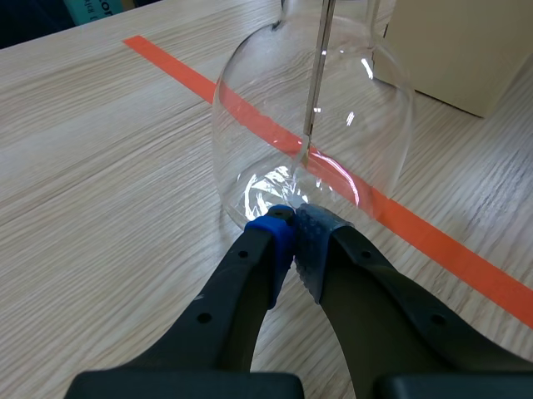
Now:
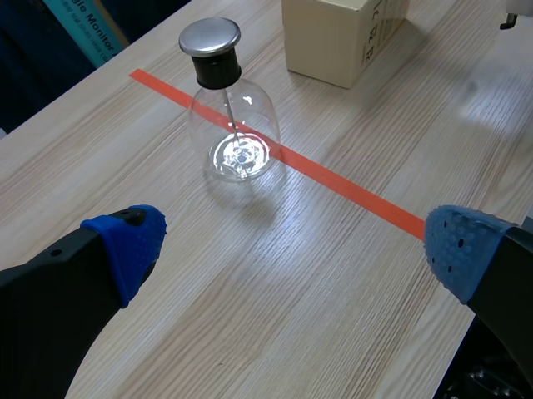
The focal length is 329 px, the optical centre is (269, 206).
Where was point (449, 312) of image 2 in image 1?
out of view
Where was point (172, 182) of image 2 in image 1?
[151, 222]
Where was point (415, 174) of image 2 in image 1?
out of view
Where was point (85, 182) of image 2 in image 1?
out of view
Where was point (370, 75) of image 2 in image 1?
[513, 107]
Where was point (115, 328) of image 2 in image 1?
out of view
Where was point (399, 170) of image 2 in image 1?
out of view
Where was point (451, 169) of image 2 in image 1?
out of view
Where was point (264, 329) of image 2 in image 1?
out of view
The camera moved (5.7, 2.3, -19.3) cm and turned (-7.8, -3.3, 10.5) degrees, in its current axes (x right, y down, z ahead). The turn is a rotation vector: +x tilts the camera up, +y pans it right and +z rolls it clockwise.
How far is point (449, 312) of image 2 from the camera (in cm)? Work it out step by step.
In image 1: out of view, so can't triangulate
Estimated depth ≈ 27.4 cm
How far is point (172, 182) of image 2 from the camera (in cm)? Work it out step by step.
In image 1: (151, 222)
Lens distortion: small
With the camera's turn undone = (151, 222) rotated by (7.8, 3.3, -10.5) degrees = (173, 197)
Shift in y = 197 - 182 = 15 px
Pixels from centre = 197 - 206 = -9 px
Depth = (focal length * move down - pixels from centre * move ahead) / shift = (329 * 2.3 - (-9) * (-19.3)) / 15 = (756.7 - 173.7) / 15 = 583 / 15 = 38.9 cm
